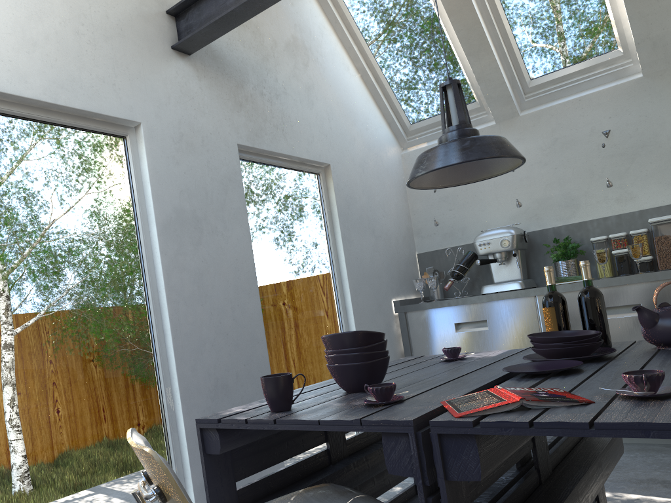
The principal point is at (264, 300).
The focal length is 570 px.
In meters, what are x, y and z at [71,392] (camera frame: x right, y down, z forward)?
(-0.83, 0.39, 2.45)

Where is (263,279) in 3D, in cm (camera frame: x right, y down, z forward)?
(-1, -12, 348)

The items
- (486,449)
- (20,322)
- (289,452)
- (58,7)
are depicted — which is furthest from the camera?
(58,7)

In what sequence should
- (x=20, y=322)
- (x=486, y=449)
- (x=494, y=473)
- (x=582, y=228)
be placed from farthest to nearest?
(x=582, y=228) > (x=20, y=322) > (x=494, y=473) > (x=486, y=449)

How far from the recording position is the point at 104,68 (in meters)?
2.70

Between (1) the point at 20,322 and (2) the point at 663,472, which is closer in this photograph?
(1) the point at 20,322

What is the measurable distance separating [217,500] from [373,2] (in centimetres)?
386

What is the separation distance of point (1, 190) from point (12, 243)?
0.72 ft

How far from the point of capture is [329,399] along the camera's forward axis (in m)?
1.88

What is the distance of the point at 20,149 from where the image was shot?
7.95 ft

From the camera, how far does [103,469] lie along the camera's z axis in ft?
8.24

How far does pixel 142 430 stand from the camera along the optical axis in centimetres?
269

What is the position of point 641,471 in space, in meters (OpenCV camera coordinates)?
(2.02, 0.92, 3.09)

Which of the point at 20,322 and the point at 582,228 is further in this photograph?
the point at 582,228

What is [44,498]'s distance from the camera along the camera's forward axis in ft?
7.53

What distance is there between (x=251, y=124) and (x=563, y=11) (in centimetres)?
231

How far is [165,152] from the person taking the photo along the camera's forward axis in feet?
9.58

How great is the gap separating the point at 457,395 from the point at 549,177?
130 inches

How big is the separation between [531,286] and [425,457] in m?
3.24

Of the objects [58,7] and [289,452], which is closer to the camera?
[289,452]

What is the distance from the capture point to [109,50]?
2.74m

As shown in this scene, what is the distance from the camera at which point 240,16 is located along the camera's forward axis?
283 cm

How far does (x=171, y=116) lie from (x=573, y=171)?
2.96m
